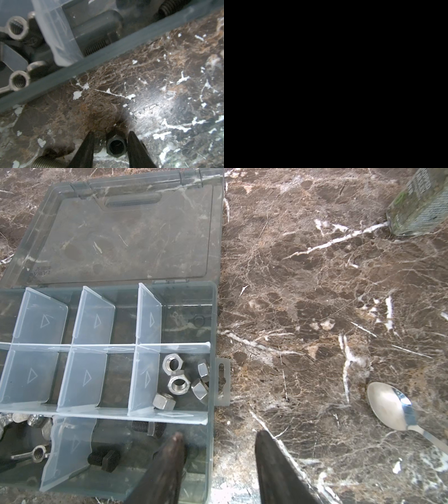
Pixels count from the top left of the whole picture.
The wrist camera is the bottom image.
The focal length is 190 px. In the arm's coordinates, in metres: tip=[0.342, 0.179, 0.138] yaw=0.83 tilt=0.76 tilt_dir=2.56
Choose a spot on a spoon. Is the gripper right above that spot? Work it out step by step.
Spoon: at (390, 406)
Where the gripper would land: (234, 413)
Gap right in the image ~ 0.155 m
Gap up in the image ~ 0.008 m
Image right, in the arm's axes = (cos(yaw), sin(yaw)) = (cos(0.83), sin(0.83)) = (0.675, 0.738)
Image up, in the arm's axes = (-sin(yaw), cos(yaw)) = (-0.738, 0.675)
Move = gap right * image right + gap up * image up = 0.155 * (0.675, 0.738) + 0.008 * (-0.738, 0.675) = (0.099, 0.120) m
Goal = tip + move = (0.342, 0.179) + (0.099, 0.120) = (0.441, 0.299) m
Distance to move = sqrt(0.099**2 + 0.120**2) = 0.156 m
Lined up (within 0.02 m)? 0.156 >= 0.02, so no
